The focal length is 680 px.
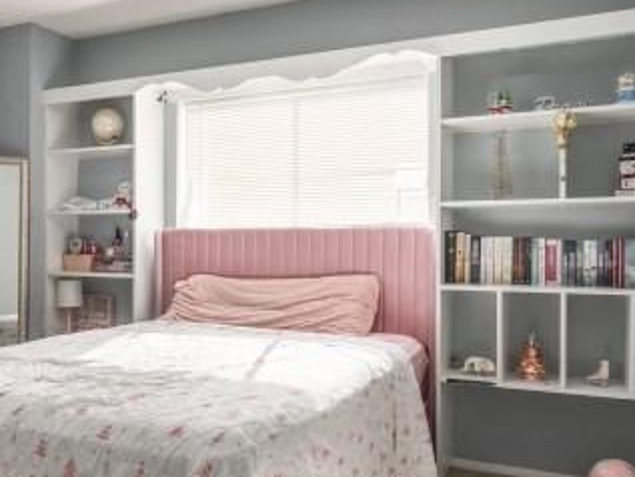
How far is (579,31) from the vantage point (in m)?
3.08

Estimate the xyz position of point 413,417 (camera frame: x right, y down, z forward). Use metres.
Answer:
(0.37, 0.71, 2.74)

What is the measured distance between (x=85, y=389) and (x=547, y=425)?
233 cm

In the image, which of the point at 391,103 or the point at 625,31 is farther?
the point at 391,103

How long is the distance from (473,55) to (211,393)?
228 centimetres

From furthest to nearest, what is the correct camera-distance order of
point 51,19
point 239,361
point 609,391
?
point 51,19
point 609,391
point 239,361

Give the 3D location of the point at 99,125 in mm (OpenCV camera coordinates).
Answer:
(-1375, -711, 4195)

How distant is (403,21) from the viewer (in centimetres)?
371

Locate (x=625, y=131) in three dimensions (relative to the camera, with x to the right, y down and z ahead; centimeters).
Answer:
(140, -49, 331)

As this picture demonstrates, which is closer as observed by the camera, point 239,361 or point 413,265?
point 239,361

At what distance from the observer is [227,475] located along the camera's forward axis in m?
1.49

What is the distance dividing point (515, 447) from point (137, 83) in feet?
9.39

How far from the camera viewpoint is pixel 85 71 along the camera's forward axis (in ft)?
15.0

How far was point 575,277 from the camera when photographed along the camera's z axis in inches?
124

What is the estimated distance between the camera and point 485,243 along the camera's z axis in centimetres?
328

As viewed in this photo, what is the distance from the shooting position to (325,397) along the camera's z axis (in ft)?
6.71

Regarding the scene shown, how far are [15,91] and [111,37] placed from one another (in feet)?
2.40

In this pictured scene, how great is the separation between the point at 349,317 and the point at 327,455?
1.40 meters

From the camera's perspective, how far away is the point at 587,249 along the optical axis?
3.14 m

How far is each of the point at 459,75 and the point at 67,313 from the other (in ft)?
9.08

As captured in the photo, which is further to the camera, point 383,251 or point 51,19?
point 51,19

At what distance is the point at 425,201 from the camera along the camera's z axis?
12.0 ft

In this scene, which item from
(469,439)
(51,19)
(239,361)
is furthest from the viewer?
(51,19)
